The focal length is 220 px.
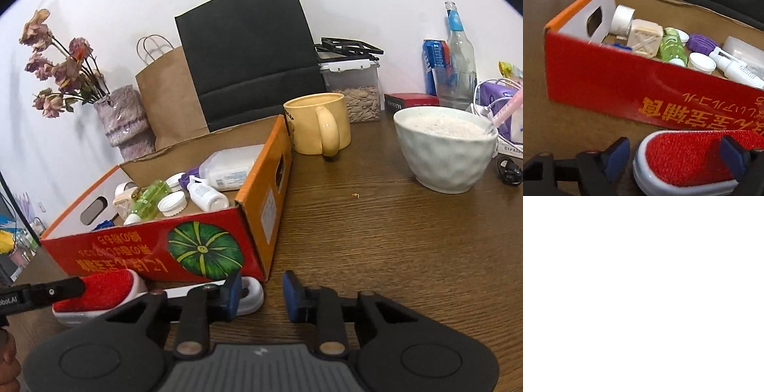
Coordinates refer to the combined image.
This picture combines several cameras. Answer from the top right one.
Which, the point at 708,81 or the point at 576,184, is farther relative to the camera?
the point at 708,81

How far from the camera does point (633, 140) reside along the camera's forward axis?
0.184 metres

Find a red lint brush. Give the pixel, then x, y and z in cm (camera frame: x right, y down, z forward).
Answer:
(676,173), at (2.1, 5.0, 13.7)

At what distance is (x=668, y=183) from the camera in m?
0.131

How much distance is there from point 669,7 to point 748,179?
0.326 m

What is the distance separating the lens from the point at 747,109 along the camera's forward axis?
0.178 metres

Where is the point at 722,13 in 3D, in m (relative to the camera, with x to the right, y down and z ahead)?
(0.185, -0.202, 0.466)

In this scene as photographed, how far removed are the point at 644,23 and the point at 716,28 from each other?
149mm

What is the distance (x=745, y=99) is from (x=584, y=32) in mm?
174

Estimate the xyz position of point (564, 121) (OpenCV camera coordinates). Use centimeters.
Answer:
(-6.9, 2.1, 18.0)

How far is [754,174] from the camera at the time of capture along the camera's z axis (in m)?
0.074

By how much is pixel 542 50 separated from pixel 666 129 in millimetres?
179

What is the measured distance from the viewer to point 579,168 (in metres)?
0.088

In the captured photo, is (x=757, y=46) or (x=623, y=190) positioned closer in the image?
(x=623, y=190)

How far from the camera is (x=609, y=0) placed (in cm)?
30.8

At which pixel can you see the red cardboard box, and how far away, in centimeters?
(647, 97), 17.7 centimeters

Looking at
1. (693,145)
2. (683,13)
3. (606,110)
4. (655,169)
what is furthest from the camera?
(683,13)

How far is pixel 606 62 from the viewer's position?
6.21 inches

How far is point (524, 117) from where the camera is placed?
17.1 centimetres
